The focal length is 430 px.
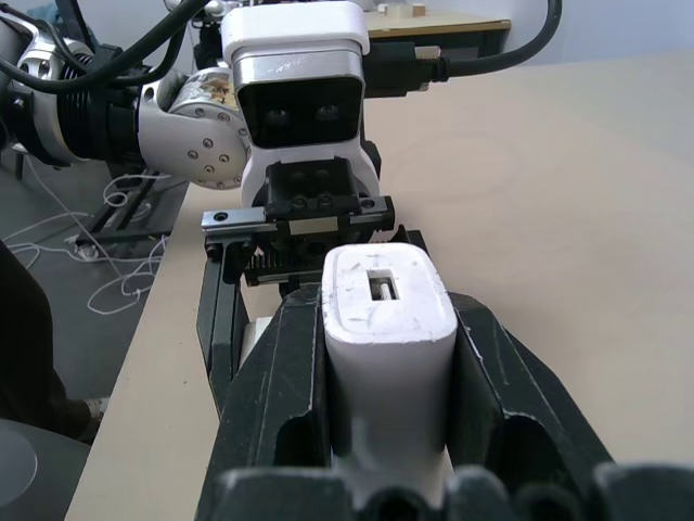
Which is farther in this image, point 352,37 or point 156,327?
point 156,327

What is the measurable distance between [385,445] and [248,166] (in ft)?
0.501

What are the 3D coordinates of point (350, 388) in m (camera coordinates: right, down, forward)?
(0.002, 0.021, 0.070)

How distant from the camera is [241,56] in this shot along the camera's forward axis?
13.5cm

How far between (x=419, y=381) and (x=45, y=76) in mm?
257

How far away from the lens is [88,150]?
0.252 metres

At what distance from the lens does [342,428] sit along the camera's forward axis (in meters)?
0.075

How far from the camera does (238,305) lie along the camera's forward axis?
15.3 cm

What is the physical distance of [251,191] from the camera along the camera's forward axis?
0.199 metres

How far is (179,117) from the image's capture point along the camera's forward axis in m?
0.241

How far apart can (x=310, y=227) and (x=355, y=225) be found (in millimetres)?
18

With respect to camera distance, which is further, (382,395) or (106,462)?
(106,462)

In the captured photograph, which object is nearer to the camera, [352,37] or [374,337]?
[374,337]

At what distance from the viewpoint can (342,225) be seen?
0.561 feet

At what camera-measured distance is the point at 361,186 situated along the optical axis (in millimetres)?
201

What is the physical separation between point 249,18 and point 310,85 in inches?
1.05

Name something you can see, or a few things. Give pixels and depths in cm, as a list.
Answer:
- white charger [387, 335]: 6.7 cm

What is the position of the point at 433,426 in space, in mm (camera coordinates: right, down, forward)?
(16, 29, 74)
